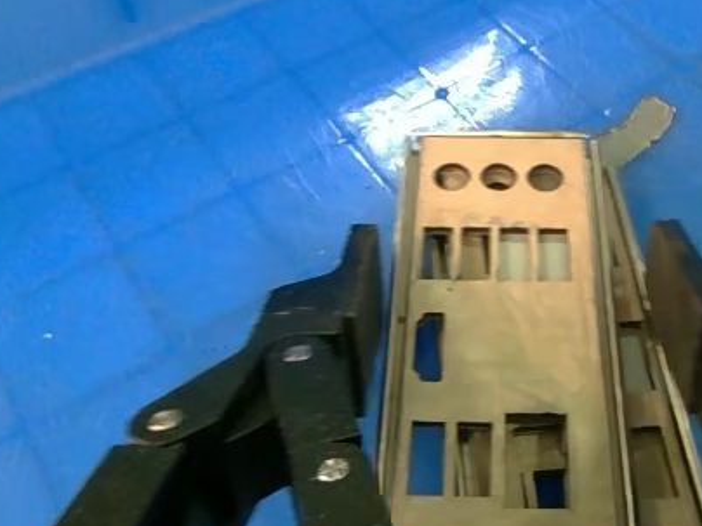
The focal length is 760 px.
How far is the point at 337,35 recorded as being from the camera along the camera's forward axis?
229 millimetres

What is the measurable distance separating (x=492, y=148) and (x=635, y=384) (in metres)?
0.07

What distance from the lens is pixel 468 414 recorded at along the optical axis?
154mm

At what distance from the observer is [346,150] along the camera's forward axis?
0.20 m

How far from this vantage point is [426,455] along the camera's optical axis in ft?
0.51

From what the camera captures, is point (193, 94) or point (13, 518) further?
point (193, 94)

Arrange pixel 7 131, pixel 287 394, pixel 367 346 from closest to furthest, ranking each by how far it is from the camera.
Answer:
pixel 287 394, pixel 367 346, pixel 7 131

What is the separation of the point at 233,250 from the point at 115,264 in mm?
28

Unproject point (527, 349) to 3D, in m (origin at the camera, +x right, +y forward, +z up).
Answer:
(0.038, 0.160, -0.019)

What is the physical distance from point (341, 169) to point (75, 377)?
0.258ft

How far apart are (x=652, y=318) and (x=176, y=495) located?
99 millimetres

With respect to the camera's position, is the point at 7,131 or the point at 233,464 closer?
the point at 233,464

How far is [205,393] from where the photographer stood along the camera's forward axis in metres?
0.11

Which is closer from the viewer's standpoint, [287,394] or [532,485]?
[287,394]

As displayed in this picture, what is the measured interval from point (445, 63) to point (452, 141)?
0.04m

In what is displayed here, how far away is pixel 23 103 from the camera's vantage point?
22.4 cm

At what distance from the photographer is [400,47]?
0.22 metres

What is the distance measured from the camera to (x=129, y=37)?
231 millimetres

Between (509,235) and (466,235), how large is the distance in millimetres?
10

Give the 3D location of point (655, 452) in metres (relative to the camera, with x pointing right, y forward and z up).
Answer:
(0.061, 0.147, -0.038)

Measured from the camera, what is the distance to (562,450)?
14.9cm

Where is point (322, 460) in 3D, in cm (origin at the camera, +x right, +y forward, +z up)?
(-0.3, 9.6, -2.4)

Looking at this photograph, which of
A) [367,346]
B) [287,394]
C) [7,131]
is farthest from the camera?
[7,131]
